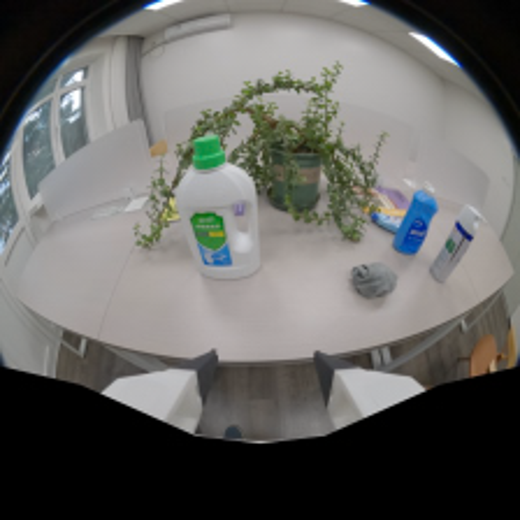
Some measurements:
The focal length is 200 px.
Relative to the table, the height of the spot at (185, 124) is 23.7 cm.
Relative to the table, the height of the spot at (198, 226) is 13.1 cm.
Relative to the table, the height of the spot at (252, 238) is 8.7 cm.
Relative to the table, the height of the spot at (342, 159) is 14.3 cm.
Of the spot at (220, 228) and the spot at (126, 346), the spot at (126, 346) is lower.
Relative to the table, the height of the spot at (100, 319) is 0.0 cm.
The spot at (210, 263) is 4.9 cm above the table.
